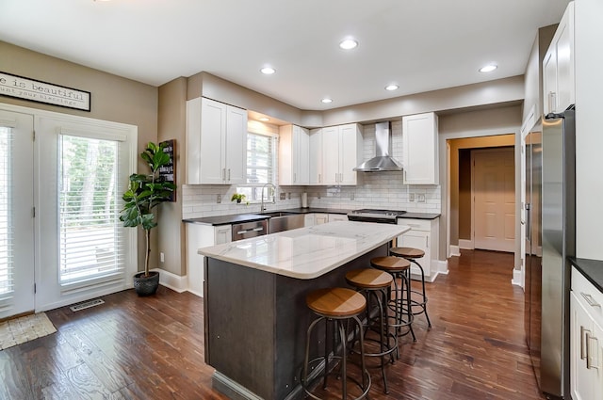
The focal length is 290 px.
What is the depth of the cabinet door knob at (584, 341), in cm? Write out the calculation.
Edge pixels: (583, 327), (583, 359)
Actual span ~ 16.3 cm
Span in pixels = 359 - 327 = 32 px
Distance = focal length * actual span / span in pixels = 290 * 16.3 / 32 = 147.7 cm
